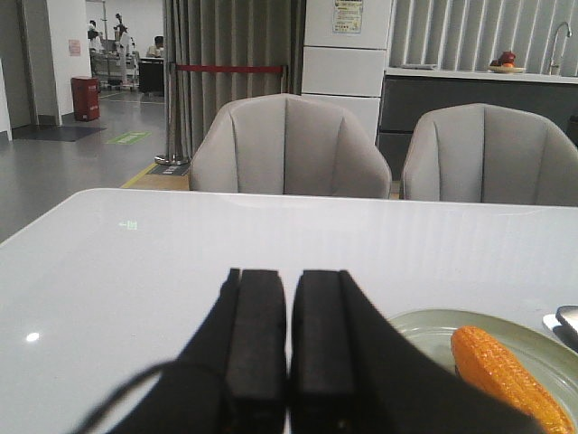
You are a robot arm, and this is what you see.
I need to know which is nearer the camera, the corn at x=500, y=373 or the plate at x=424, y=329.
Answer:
The corn is closest.
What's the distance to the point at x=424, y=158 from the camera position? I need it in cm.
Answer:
About 111.7 cm.
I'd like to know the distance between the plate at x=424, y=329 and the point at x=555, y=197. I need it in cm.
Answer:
About 86.5 cm.
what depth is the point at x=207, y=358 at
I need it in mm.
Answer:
Depth: 78 mm.
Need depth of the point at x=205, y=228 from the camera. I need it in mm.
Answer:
712 mm.
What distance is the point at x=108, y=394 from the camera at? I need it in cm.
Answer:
Looks like 36.4 cm.
